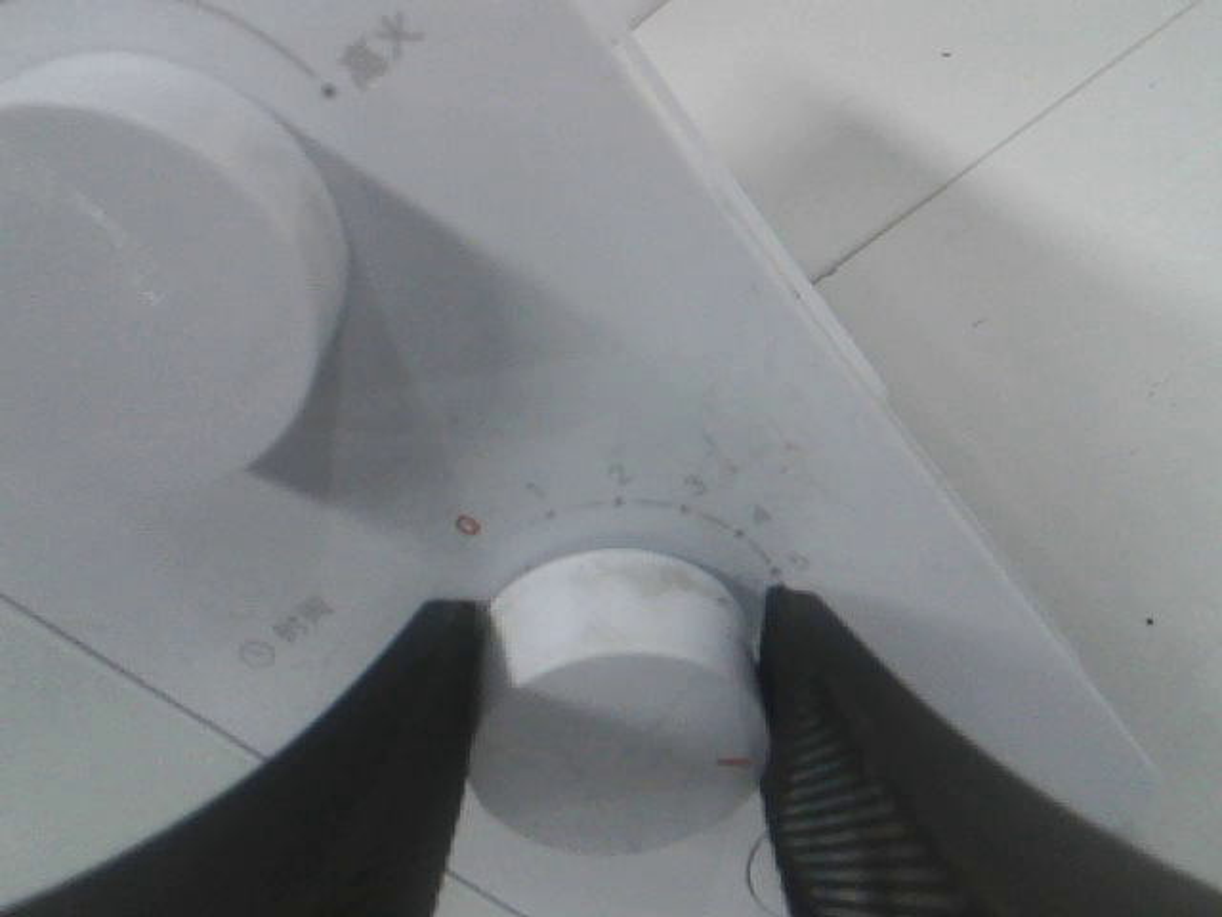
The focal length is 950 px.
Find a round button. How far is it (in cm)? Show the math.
Pixel: (176, 253)
Edges: (173, 65), (173, 486)
Apparent span = 486 − 65 = 421 px
Actual span ≈ 3.9 cm
Distance from the camera = focal length × actual span ÷ apparent span = 950 × 3.9 ÷ 421 = 8.8 cm
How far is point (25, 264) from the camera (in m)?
0.082
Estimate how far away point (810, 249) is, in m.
0.396
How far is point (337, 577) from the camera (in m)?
0.119
